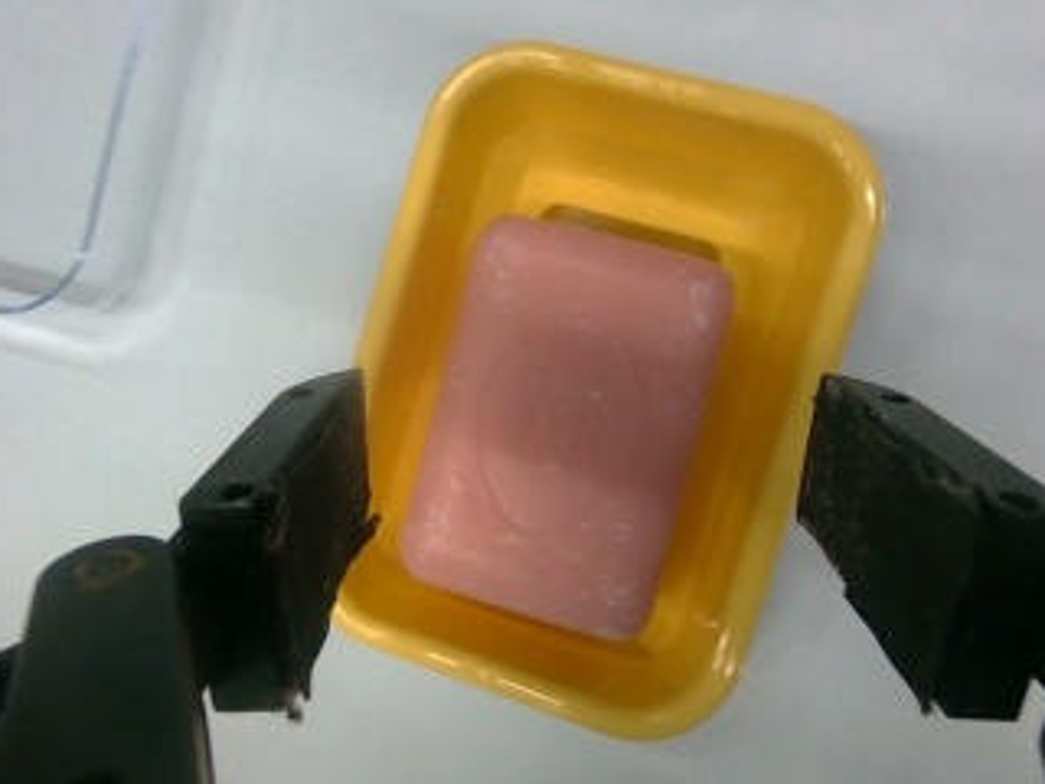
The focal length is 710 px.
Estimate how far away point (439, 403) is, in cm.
14.3
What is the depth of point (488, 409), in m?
0.139
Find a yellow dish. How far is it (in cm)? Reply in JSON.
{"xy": [804, 181], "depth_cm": 14.3}
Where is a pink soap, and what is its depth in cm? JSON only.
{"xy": [573, 423], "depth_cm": 13.6}
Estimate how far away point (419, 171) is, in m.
0.147
